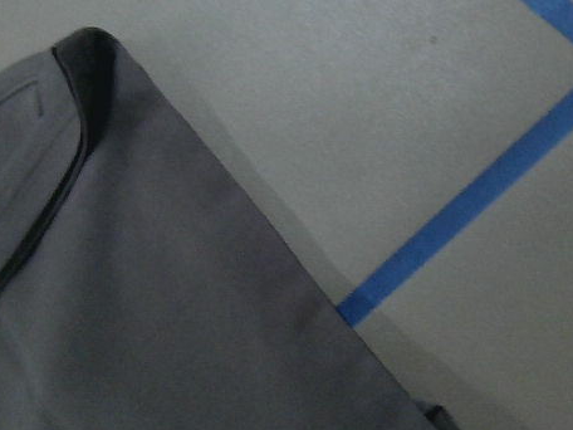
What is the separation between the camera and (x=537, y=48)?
0.633 feet

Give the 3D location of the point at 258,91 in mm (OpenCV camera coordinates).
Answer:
(-11, -49, 228)

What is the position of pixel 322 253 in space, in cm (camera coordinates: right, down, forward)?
(1.3, 1.4, 21.4)

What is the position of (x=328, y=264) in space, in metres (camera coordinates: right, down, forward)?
(0.015, 0.018, 0.213)

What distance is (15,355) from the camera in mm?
258

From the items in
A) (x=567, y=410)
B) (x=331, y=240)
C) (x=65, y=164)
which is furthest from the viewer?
(x=65, y=164)

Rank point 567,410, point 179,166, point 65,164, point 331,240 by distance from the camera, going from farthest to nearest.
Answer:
point 65,164, point 179,166, point 331,240, point 567,410

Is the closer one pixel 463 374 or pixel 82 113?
pixel 463 374

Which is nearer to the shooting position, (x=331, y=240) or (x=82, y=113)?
(x=331, y=240)

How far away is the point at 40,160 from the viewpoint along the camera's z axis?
26.4 cm

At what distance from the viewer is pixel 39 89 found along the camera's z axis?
267 mm

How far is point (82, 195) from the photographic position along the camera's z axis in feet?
0.83

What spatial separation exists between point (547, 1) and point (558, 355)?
0.12 metres

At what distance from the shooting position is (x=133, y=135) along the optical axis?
0.810 ft

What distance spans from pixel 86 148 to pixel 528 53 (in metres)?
0.18

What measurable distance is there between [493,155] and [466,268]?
3.9 cm

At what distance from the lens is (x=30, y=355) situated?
253mm

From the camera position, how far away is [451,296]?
197mm

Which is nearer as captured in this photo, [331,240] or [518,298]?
[518,298]

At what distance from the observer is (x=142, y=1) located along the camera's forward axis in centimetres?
25.1

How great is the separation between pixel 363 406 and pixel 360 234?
61 millimetres

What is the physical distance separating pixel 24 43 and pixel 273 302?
0.561ft

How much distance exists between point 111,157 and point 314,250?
0.10 meters
